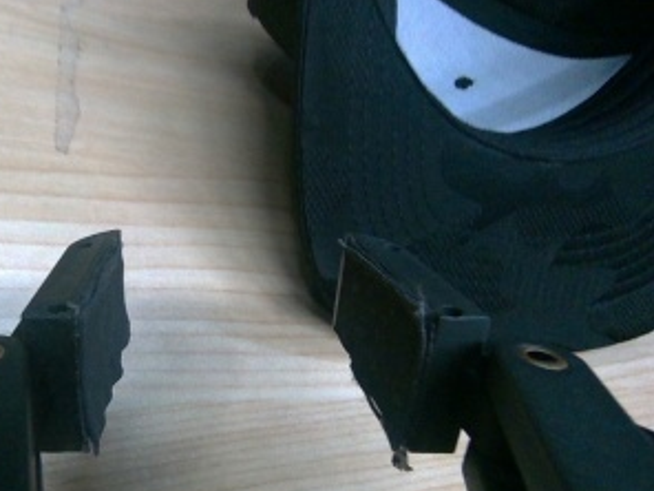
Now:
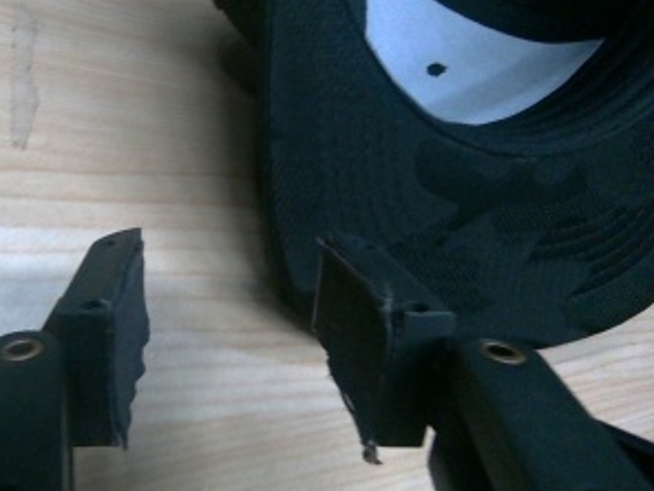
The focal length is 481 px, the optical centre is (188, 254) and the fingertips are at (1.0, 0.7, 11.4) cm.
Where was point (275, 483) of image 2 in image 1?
[290, 479]
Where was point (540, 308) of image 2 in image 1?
[563, 312]
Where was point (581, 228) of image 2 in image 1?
[607, 234]
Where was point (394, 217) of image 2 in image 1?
[418, 214]
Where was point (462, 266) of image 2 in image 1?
[485, 266]
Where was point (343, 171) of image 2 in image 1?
[370, 165]
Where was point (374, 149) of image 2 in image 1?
[401, 146]
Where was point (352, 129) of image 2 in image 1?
[380, 126]
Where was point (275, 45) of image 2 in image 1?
[309, 42]
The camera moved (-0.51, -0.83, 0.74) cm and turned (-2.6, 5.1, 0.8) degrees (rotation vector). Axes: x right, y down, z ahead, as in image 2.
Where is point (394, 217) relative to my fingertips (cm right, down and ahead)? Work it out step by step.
Match in image 1: (418, 214)
Lens distortion: small
With the camera's turn undone = (418, 214) rotated by (2.6, -5.1, -0.8) degrees = (368, 191)
Parallax in x = 368 - 394 = -26 px
Pixels from centre = 368 - 188 = 180 px
Depth = (focal length · move right - pixels from centre · move ahead) / parallax = (481 · (-0.51) - 180 · 0.74) / (-26) = (-245.31 - 133.2) / (-26) = -378.51 / (-26) = 14.6 cm
Right of the camera = (x - centre x) · depth / focal length = (394 - 188) · 14.6 / 481 = 6.3 cm
Down from the camera = (y - centre y) · depth / focal length = (217 - 254) · 14.6 / 481 = -1.1 cm
Offset = (right, down, depth) - fingertips = (6.3, -1.1, 14.6) - (1.0, 0.7, 11.4) = (5.3, -1.8, 3.2) cm
Between the fingers? no
